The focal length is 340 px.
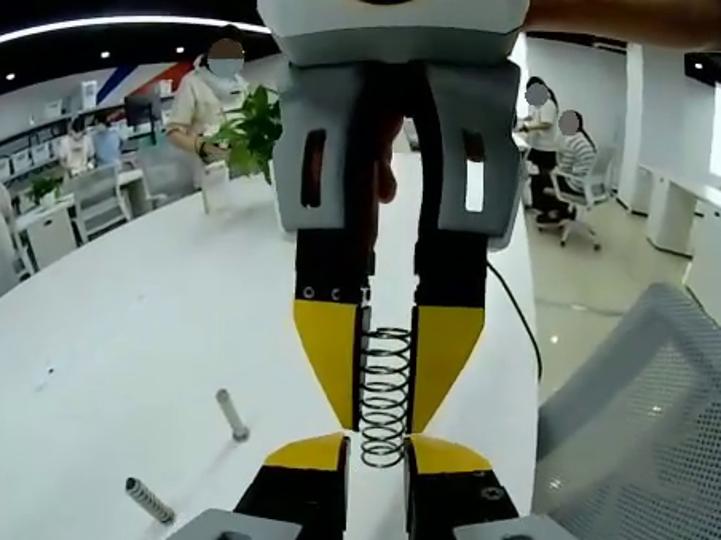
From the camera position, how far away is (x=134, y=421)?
0.880 ft

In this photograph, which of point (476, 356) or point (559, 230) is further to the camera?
point (559, 230)

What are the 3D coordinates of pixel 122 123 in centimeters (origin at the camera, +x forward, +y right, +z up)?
(383.5, -366.6, 225.2)

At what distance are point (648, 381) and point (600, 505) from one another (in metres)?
0.112

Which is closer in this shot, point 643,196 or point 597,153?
point 597,153

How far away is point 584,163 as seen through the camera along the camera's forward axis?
221.1cm

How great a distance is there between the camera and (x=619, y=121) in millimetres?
3682

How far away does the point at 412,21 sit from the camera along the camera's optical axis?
0.245 ft

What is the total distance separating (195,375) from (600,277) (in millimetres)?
2707

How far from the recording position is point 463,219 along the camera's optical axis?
0.099 metres

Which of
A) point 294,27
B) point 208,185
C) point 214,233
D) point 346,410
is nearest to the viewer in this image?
point 294,27

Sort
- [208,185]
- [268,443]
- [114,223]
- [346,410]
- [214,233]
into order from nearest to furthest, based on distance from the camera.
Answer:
1. [346,410]
2. [268,443]
3. [214,233]
4. [208,185]
5. [114,223]

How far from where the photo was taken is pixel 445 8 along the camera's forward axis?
68 mm

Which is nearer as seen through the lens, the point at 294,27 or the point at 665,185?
the point at 294,27

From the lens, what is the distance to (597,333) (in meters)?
1.568

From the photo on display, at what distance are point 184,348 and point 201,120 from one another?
1.278m

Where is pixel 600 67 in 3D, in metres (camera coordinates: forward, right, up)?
(3.563, 3.674, 3.260)

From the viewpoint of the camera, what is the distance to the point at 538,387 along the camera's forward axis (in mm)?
295

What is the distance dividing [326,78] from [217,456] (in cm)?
29.0

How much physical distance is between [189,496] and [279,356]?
192 mm

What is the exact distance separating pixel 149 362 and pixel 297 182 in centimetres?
37.7

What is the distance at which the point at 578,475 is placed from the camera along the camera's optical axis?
0.206 m

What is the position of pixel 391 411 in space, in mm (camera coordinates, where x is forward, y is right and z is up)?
(109, 10, -49)
